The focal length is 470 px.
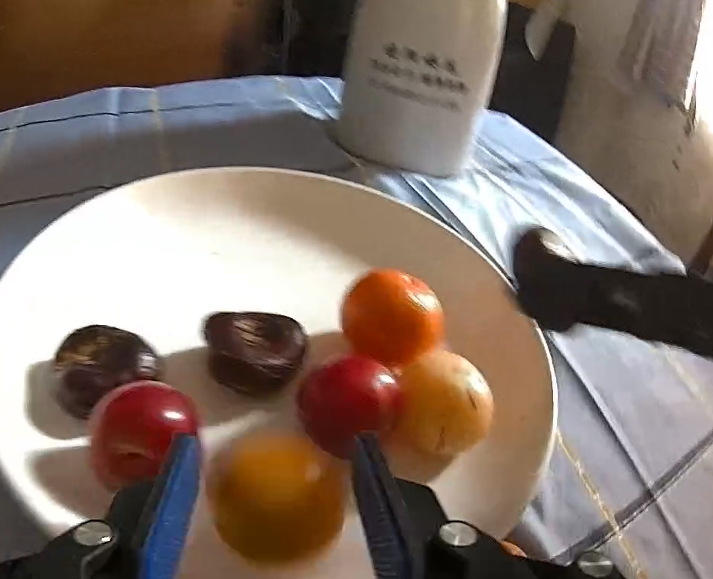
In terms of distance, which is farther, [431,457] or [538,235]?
[431,457]

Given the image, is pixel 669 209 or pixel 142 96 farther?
pixel 669 209

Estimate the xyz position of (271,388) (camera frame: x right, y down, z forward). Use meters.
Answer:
(-0.034, 0.040, 0.185)

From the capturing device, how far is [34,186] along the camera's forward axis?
11.85 inches

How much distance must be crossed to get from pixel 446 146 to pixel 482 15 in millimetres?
128

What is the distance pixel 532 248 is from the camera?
0.476ft

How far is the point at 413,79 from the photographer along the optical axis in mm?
370

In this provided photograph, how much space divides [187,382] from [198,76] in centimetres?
103.3

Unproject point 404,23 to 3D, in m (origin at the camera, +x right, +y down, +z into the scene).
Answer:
(0.048, -0.221, 0.348)

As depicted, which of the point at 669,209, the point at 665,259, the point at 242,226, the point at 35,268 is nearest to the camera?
the point at 35,268

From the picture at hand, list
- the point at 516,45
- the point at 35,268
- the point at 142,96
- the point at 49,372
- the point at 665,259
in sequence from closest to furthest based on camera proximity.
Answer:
the point at 49,372, the point at 35,268, the point at 665,259, the point at 142,96, the point at 516,45

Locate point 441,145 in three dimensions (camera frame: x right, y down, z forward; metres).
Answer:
(0.080, -0.130, 0.409)

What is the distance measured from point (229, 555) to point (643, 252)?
1.443 feet

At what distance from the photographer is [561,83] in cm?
135.0

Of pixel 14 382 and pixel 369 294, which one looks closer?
pixel 14 382

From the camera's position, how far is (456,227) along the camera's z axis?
350 millimetres

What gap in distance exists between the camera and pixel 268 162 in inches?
15.24

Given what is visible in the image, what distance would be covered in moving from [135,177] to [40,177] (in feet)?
0.275

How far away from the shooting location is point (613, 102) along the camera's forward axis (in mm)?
1297

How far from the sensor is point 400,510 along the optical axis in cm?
8.6

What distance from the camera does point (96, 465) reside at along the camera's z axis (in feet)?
0.410

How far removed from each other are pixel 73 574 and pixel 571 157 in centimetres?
173.5

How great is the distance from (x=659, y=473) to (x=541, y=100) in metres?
1.441
